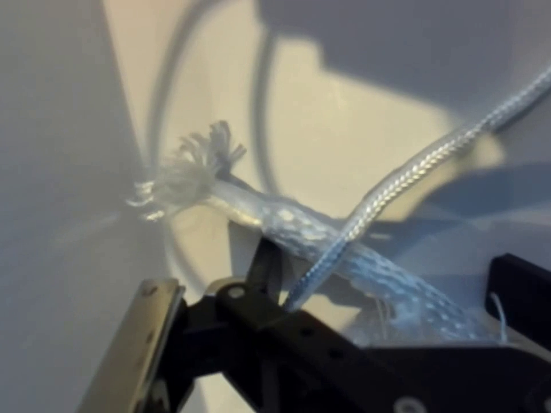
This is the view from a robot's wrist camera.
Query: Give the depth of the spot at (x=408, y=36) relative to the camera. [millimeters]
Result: about 128 mm
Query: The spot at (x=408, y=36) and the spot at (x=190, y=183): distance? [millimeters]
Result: about 99 mm
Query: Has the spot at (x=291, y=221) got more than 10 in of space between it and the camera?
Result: no
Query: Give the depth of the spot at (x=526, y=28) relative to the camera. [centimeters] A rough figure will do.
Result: about 12 cm
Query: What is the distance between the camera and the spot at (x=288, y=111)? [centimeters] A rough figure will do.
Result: about 15 cm
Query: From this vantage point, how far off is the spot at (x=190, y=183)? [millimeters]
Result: about 174 mm
